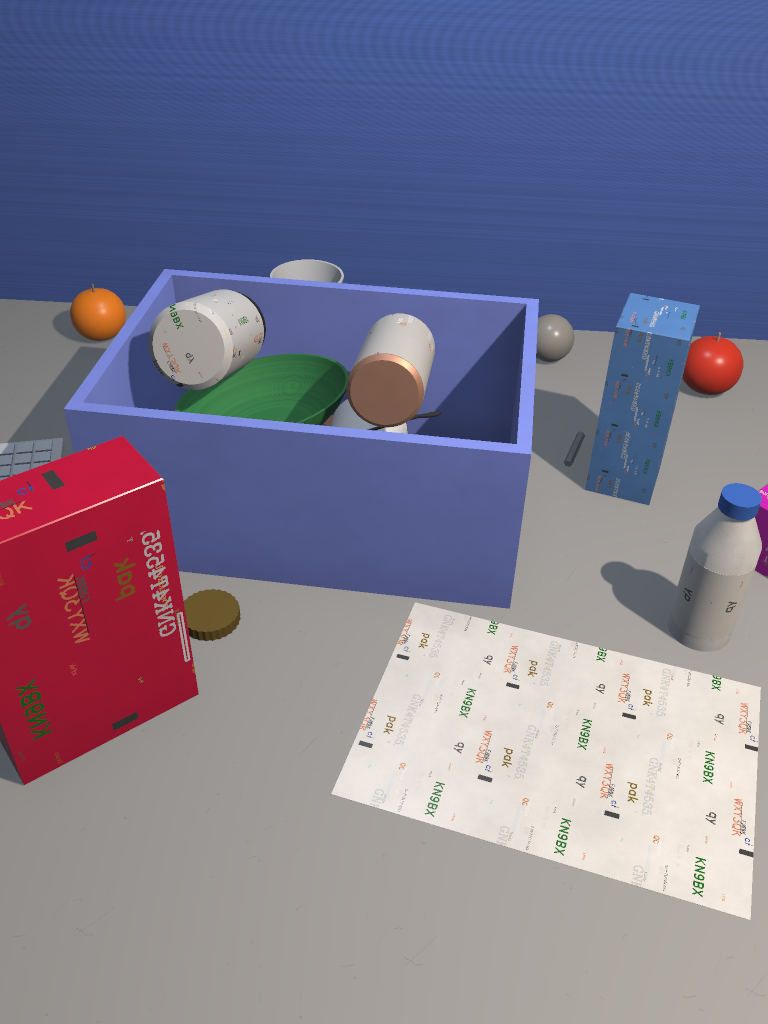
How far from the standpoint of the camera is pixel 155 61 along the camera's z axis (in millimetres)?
1350

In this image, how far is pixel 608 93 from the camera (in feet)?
4.353

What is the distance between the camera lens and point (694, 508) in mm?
975

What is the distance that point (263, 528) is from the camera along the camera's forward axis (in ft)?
2.771

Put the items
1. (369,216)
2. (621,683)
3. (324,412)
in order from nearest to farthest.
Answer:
(621,683), (324,412), (369,216)

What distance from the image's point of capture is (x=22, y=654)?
64.8 cm

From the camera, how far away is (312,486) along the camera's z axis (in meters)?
0.807

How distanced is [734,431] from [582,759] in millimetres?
501

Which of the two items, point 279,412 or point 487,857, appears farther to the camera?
point 279,412

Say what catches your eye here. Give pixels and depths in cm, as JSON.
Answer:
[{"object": "cap", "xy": [211, 614], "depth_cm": 83.6}, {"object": "jar", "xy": [206, 338], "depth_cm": 84.1}]

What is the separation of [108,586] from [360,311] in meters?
0.435

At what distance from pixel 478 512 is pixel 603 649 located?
0.532 ft

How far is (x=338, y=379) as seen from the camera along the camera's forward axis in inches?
36.28

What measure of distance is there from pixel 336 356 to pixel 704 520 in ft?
1.382

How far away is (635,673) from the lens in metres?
0.807

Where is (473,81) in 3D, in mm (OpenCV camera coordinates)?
(123, -590, 1332)

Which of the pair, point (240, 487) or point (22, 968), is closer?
point (22, 968)

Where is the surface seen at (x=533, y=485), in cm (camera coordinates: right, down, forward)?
(15.4, -2.7, 100.0)
